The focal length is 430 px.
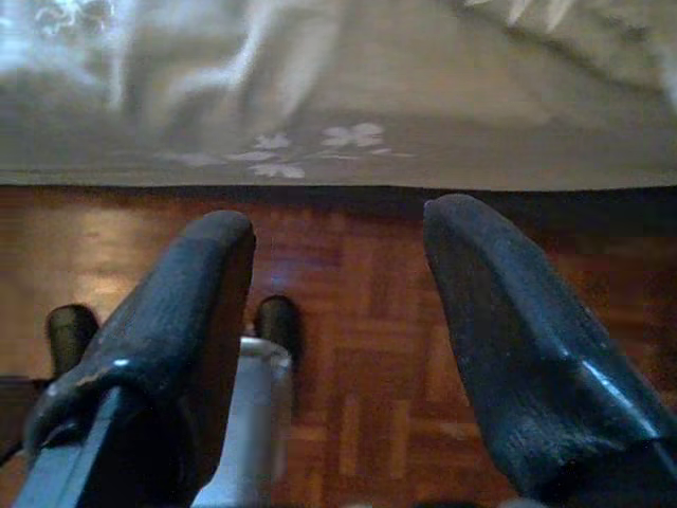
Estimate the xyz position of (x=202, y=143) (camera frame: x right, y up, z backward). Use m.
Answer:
(-0.086, 0.067, -0.270)

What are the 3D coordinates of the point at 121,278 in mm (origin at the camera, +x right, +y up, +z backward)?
(-334, -47, -652)

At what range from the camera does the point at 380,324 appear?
0.684 m

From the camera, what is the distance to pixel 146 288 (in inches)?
2.54

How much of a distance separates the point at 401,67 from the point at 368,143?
0.199ft

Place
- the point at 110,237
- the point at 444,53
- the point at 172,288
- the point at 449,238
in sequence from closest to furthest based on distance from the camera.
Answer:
the point at 172,288
the point at 449,238
the point at 444,53
the point at 110,237

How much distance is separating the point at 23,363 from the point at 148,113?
0.601 metres

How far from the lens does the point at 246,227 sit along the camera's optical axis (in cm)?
9.0

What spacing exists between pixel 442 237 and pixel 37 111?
0.876ft

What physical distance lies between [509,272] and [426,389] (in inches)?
26.57

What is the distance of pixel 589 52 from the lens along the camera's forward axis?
204 mm

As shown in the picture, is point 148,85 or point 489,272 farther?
point 148,85

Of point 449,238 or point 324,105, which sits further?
point 324,105

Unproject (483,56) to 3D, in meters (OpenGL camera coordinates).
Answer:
(0.077, 0.101, -0.223)

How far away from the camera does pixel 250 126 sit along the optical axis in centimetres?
25.7

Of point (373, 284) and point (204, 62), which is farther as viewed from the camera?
point (373, 284)

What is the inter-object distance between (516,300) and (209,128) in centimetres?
23.6

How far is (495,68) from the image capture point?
0.745ft

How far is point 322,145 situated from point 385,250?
0.408m

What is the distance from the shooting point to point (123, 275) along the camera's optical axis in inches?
25.68

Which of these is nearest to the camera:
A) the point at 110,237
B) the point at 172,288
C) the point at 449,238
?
the point at 172,288

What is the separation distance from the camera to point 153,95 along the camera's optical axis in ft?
0.795

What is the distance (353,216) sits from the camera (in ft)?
2.220
